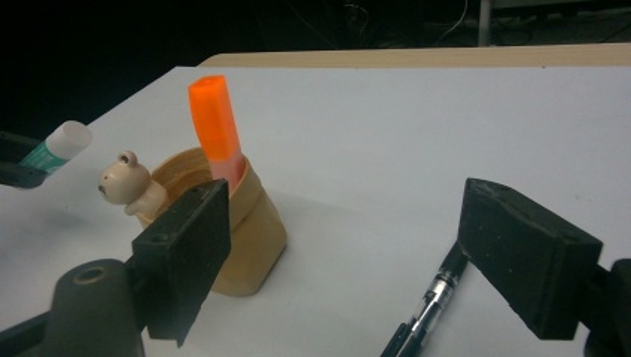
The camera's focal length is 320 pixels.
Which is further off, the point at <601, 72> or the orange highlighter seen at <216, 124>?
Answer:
The point at <601, 72>.
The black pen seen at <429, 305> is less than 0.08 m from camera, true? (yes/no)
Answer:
No.
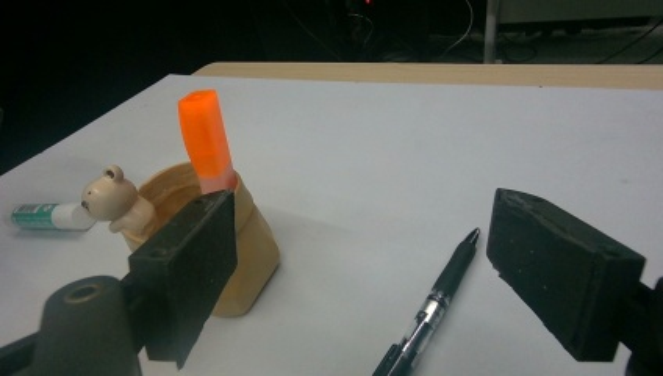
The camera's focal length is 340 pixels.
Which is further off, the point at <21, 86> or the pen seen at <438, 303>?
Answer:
The point at <21, 86>.
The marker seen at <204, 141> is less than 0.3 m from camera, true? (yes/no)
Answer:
Yes.
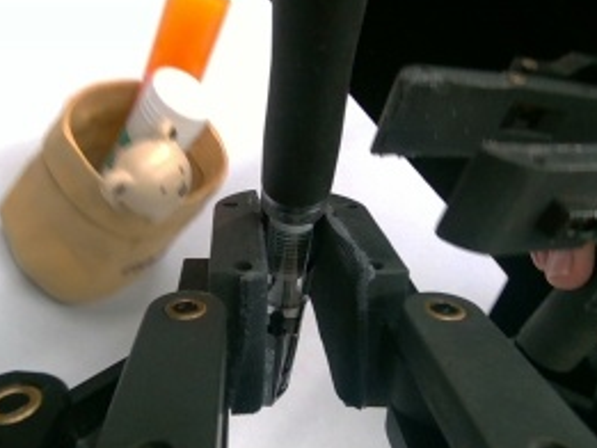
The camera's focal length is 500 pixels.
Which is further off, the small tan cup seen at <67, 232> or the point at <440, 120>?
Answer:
The small tan cup seen at <67, 232>.
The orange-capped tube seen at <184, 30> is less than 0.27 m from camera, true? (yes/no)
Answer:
Yes.
